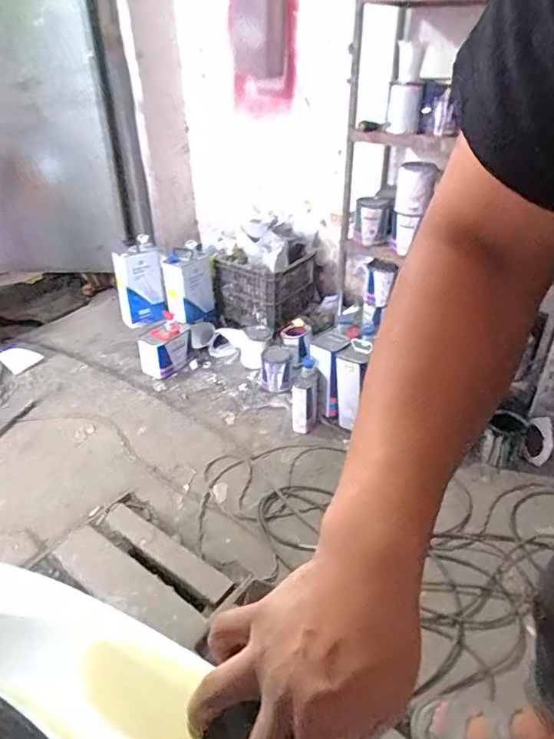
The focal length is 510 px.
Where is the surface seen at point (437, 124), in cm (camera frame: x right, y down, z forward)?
(44.9, -68.2, 141.8)

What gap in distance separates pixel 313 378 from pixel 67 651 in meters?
1.20

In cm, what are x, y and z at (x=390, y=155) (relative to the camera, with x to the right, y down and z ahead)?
(38.5, -72.7, 172.7)

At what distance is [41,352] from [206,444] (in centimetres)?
88.8

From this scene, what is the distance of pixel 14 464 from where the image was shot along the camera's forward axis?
1423mm

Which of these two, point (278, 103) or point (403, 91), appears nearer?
point (403, 91)

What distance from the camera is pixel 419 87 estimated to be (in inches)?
57.09

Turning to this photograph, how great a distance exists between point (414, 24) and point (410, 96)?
1.284 ft

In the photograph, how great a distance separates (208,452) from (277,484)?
0.24 metres

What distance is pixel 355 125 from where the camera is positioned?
1492 millimetres

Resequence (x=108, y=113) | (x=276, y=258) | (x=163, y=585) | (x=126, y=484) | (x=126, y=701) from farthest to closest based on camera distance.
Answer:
(x=108, y=113) > (x=276, y=258) > (x=126, y=484) > (x=163, y=585) > (x=126, y=701)

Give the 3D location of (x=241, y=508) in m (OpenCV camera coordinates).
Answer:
(-0.093, 0.363, 1.322)

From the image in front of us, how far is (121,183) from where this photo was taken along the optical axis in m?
2.39

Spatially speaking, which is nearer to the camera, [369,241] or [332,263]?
[369,241]

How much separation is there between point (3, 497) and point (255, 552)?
0.67m

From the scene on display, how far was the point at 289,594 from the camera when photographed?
0.28 metres

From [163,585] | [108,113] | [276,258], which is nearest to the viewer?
[163,585]

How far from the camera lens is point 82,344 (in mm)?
2026

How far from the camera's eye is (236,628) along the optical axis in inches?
11.33

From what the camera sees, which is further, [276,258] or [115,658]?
[276,258]

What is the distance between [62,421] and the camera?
1589mm

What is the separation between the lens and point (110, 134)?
2.26 meters

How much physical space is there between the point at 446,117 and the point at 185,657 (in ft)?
4.81
